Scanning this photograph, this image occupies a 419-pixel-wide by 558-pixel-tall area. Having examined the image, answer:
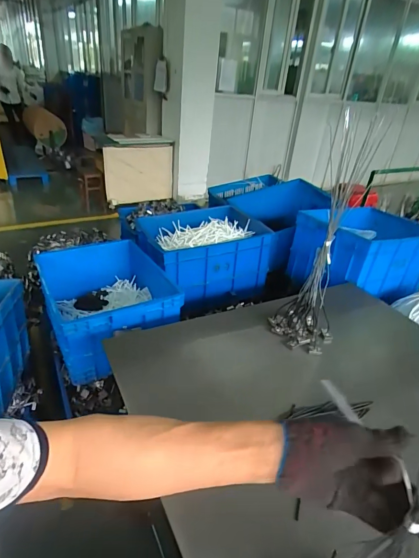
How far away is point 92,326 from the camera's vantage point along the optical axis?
105.6cm

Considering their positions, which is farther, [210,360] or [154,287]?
[154,287]

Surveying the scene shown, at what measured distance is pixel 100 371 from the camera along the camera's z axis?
1.119 metres

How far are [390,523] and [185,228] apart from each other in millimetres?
1432

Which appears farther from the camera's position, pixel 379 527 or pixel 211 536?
pixel 211 536

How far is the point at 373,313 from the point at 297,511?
2.539ft

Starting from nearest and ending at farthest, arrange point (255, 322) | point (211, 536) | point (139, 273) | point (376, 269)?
point (211, 536) < point (255, 322) < point (376, 269) < point (139, 273)

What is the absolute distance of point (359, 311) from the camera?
1.202 metres

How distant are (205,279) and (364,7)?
1960 millimetres

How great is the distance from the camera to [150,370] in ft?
3.192

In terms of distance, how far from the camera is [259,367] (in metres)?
0.957

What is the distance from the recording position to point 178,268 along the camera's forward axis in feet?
4.730

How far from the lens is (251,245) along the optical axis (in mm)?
1497

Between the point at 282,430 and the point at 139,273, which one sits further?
the point at 139,273

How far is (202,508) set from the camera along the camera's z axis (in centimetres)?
56.6

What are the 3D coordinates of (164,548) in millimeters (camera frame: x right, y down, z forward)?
(-74, 440, 554)

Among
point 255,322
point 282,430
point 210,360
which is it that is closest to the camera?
point 282,430

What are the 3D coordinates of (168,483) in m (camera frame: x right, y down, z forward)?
(-0.045, 0.222, 0.372)

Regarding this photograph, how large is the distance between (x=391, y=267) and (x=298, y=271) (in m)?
0.412

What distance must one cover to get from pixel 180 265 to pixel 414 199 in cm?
183.2

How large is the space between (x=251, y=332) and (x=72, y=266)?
0.862m

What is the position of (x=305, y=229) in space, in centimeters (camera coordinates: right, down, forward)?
(41.2, -21.2, 152.4)

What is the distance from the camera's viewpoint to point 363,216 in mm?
1614
